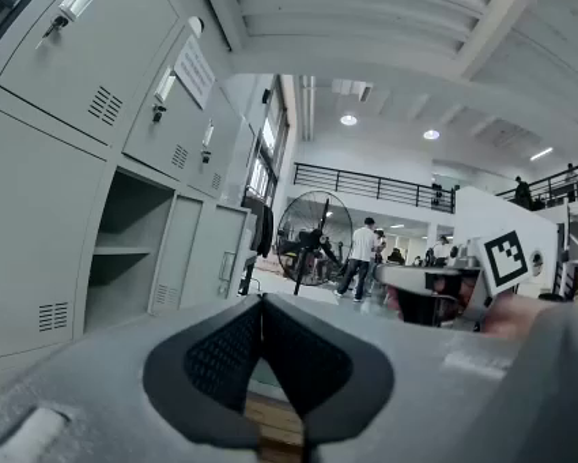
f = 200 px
proximity winner the spot at pixel (399, 100) vs the spot at pixel (422, 211) = the spot at pixel (399, 100)
measured depth of the spot at pixel (286, 155) = 5.77 m
distance camera to the spot at pixel (434, 158) = 5.60 m
